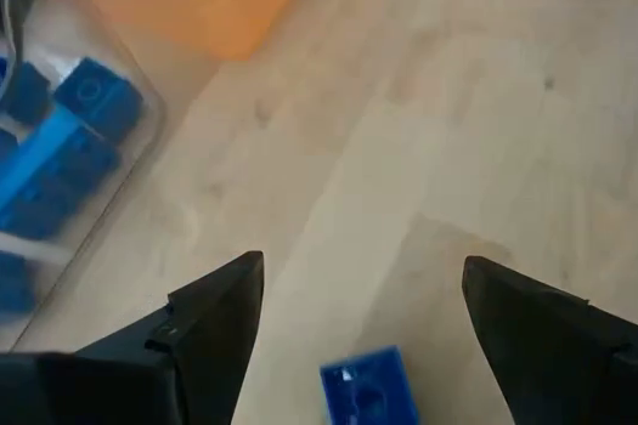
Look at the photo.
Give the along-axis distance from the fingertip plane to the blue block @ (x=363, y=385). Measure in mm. 20 millimetres or so.
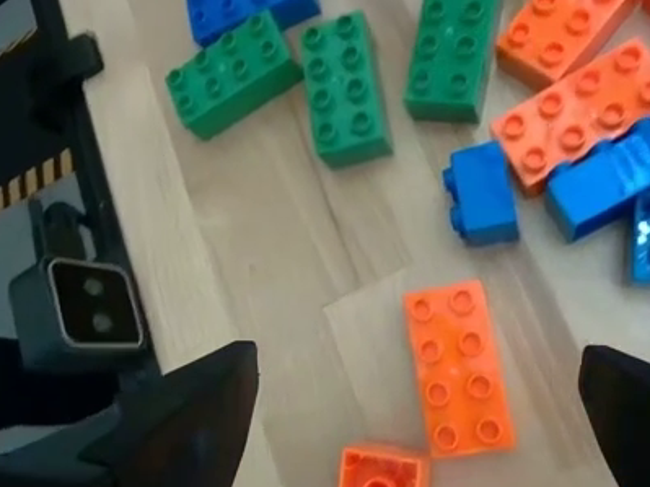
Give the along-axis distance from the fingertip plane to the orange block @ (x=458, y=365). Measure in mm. 79 millimetres or so.
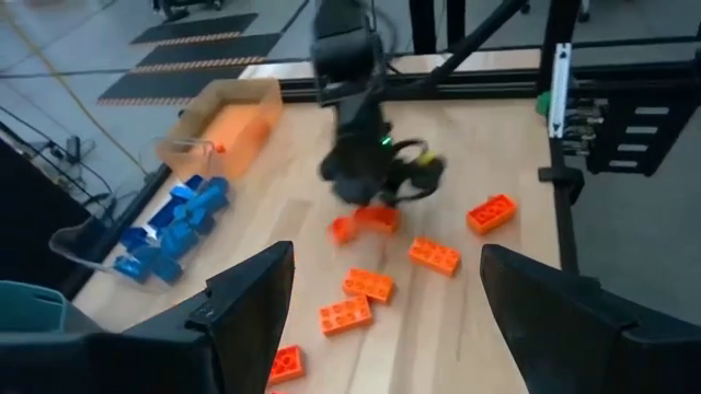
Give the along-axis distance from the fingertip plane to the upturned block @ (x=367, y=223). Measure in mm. 402 millimetres or so.
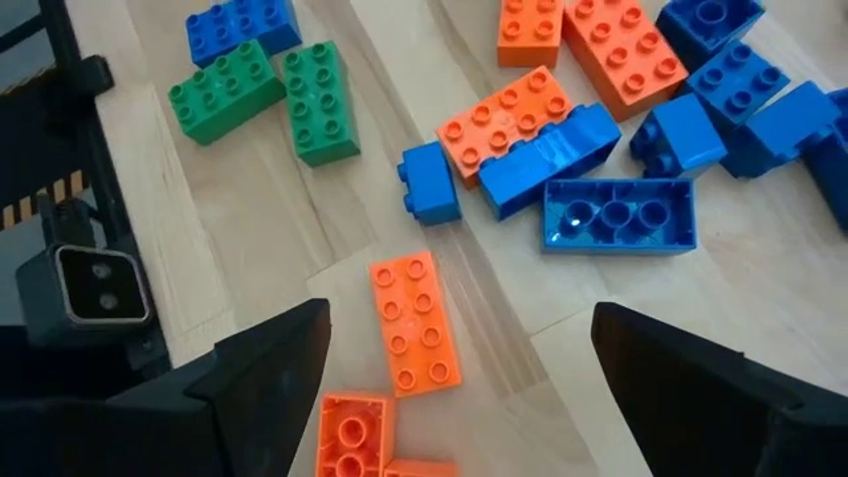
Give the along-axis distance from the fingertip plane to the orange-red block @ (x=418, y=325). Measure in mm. 78 millimetres or so.
